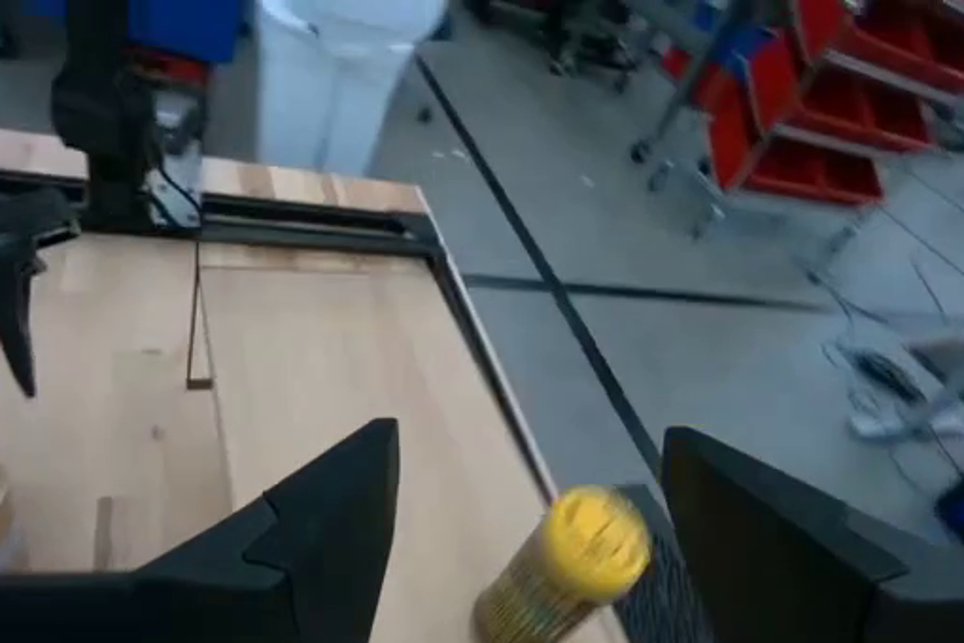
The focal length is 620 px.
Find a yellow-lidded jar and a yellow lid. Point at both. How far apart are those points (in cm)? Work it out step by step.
Yellow-lidded jar: at (577, 566), depth: about 26.6 cm
Yellow lid: at (594, 528), depth: about 27.9 cm
Offset across the image: about 1.6 cm
Depth offset = 27.9 - 26.6 = 1.3 cm
Straight-line distance = sqrt(offset across the image^2 + depth offset^2) = sqrt(1.6^2 + 1.3^2) = 2.1 cm
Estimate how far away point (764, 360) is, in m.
2.473
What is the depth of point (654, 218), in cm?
307.4
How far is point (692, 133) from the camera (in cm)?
353.2
